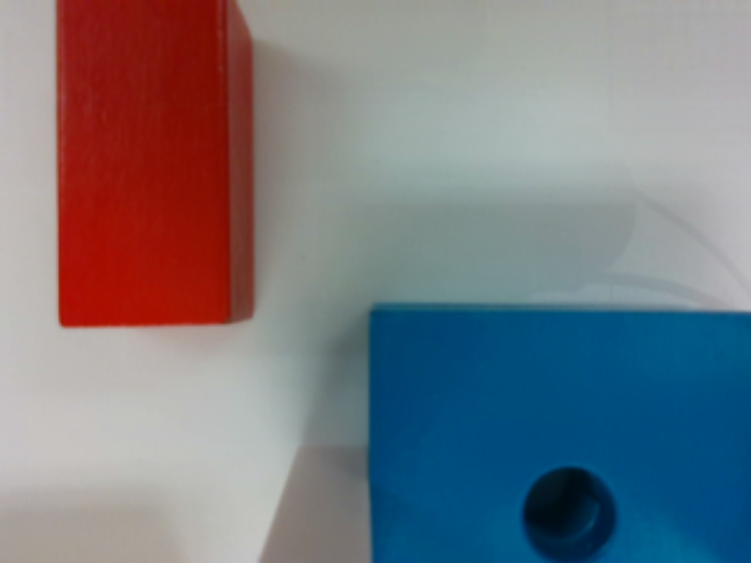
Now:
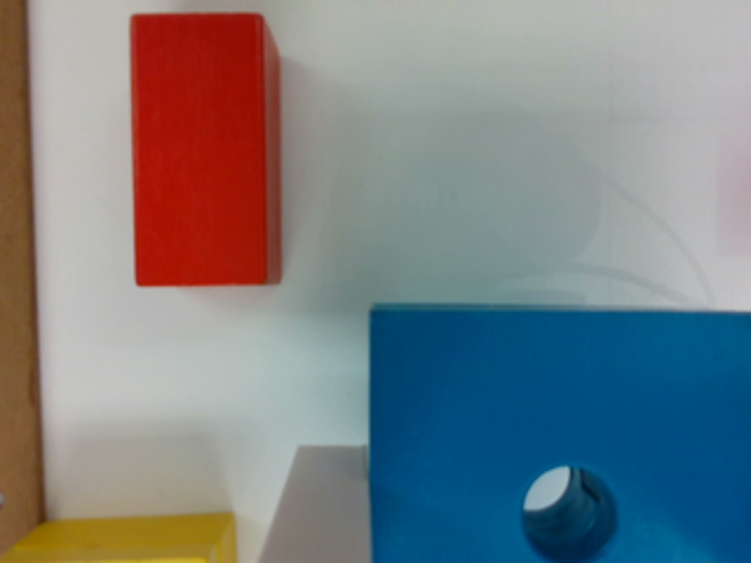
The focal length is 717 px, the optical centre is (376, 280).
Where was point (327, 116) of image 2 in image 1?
[309, 113]
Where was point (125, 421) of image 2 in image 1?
[56, 491]
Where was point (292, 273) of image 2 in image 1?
[265, 306]
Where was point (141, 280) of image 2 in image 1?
[67, 319]
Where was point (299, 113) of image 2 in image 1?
[275, 110]
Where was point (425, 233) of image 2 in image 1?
[430, 257]
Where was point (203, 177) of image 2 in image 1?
[147, 186]
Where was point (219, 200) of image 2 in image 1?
[168, 216]
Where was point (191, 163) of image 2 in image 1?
[132, 168]
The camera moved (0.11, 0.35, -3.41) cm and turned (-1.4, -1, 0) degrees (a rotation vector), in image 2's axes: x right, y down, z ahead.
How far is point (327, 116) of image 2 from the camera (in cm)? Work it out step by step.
In image 1: (309, 113)
Lens distortion: small
With the camera's turn undone = (309, 113) rotated by (1.4, 1, 0) degrees = (321, 95)
Shift in y = 95 - 116 = -21 px
Pixels from centre = 95 - 280 = -185 px
Depth = (focal length · move down - pixels from centre · move ahead) / shift = (717 · 0.35 - (-185) · (-3.41)) / (-21) = (250.95 - 630.85) / (-21) = -379.9 / (-21) = 18.1 cm
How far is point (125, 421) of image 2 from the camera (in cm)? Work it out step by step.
In image 1: (56, 491)
Lens distortion: small
With the camera's turn undone = (56, 491) rotated by (1.4, 1, 0) degrees = (73, 471)
Shift in x = 73 - 125 = -52 px
Pixels from centre = 73 - 376 = -303 px
Depth = (focal length · move right - pixels from centre · move ahead) / shift = (717 · 0.11 - (-303) · (-3.41)) / (-52) = (78.87 - 1033.23) / (-52) = -954.36 / (-52) = 18.4 cm
